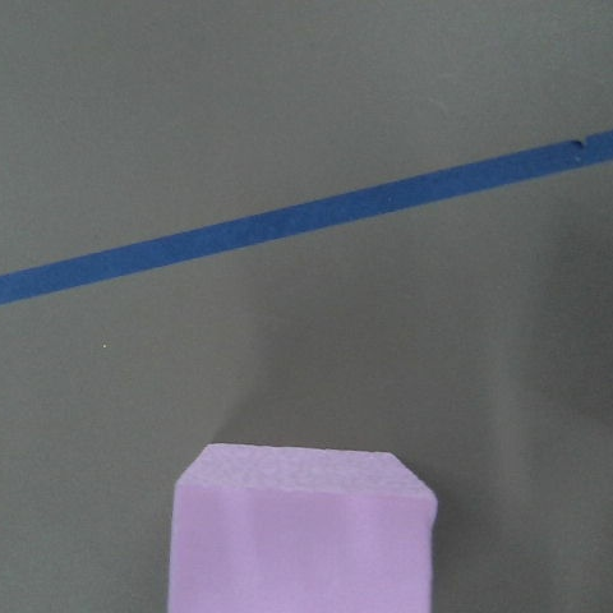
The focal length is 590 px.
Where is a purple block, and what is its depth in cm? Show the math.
Pixel: (284, 529)
Edge pixels: (173, 528), (431, 528)
Size in the image = 431 - 173 = 258 px
Actual size ≈ 5.8 cm
Distance = focal length * actual size / size in the image = 590 * 5.8 / 258 = 13.3 cm
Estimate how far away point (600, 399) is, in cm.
19.2
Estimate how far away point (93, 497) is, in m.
0.199
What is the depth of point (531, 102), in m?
0.200
